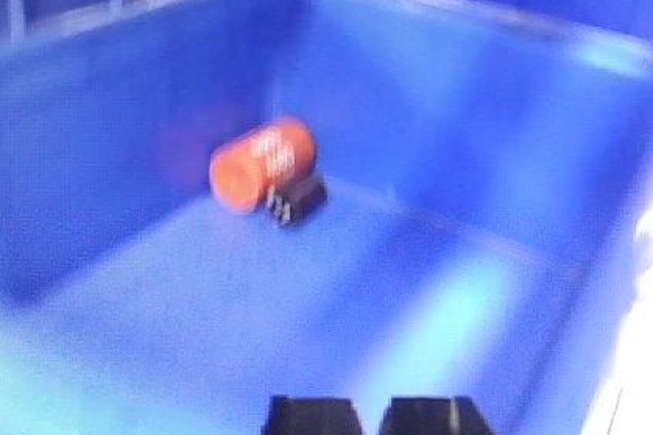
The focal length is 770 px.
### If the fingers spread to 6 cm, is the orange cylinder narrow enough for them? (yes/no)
Yes.

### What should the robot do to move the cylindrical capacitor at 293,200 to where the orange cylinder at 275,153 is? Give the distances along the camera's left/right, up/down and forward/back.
Left: 1.6 cm, up: 3.6 cm and forward: 2.5 cm.

